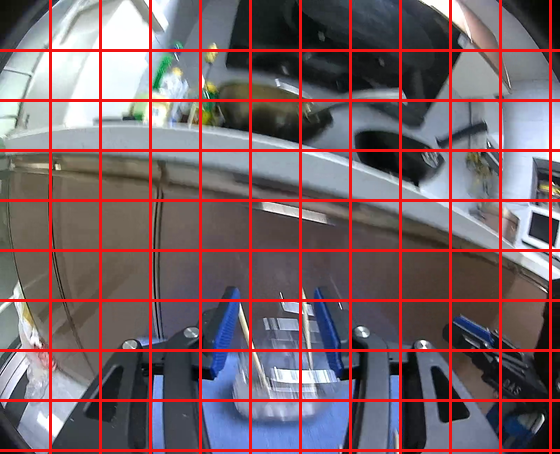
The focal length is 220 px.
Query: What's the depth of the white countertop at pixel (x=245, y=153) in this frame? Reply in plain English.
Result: It's 240 millimetres away.
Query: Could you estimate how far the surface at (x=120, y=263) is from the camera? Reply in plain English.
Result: Somewhere near 268 millimetres.
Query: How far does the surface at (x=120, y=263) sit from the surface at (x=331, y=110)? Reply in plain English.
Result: approx 476 millimetres
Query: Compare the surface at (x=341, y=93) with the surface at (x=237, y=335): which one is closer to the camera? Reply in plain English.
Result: The surface at (x=237, y=335), I think.
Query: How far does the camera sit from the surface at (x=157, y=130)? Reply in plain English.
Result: Around 217 millimetres.
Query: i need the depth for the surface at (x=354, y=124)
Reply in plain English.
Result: 780 millimetres.
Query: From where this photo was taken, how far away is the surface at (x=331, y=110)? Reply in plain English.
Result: Somewhere near 374 millimetres.
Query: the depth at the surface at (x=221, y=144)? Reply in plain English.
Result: Somewhere near 233 millimetres.
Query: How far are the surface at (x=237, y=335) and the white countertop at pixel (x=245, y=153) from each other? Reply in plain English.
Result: Looks like 278 millimetres.
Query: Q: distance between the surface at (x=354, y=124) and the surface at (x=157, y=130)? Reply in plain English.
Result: The distance is about 810 millimetres.
